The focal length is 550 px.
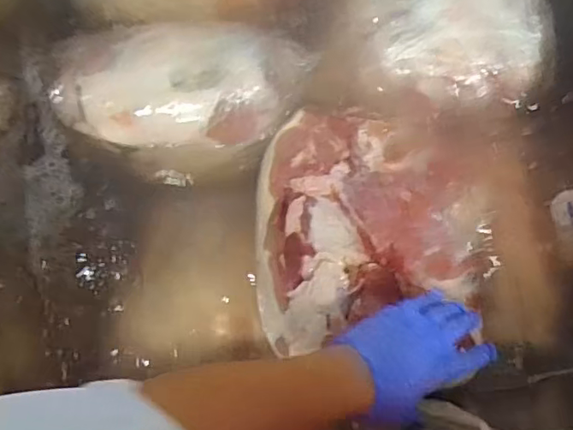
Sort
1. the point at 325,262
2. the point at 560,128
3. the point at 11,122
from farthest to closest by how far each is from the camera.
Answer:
the point at 11,122 → the point at 560,128 → the point at 325,262

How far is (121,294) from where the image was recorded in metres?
0.687

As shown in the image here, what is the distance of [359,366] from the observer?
46.3 cm

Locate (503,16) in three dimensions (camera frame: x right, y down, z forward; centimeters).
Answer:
(25.9, -23.7, 66.4)

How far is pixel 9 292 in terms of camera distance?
0.669 m

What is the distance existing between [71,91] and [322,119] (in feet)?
1.033

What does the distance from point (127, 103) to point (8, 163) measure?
0.665 ft

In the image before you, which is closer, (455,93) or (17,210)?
(455,93)

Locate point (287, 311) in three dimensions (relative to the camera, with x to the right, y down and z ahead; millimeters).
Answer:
(1, 103, 595)

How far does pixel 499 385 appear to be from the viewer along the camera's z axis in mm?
670

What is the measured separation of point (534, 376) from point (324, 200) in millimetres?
344

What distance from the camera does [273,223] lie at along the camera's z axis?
0.643 meters

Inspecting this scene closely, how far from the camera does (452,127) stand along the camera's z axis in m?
0.683

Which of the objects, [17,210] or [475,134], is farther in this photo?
[17,210]

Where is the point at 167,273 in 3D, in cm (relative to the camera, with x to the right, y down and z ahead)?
(-15.4, 7.6, 71.6)

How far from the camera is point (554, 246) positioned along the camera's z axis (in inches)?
27.68

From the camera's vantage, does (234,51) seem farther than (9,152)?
No

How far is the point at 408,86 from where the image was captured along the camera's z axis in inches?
27.02

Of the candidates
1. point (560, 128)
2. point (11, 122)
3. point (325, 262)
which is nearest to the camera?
point (325, 262)

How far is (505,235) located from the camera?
695 mm

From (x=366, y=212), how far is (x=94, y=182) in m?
0.338

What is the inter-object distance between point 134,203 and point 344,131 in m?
0.280

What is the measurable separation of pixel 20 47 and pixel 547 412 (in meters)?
0.798
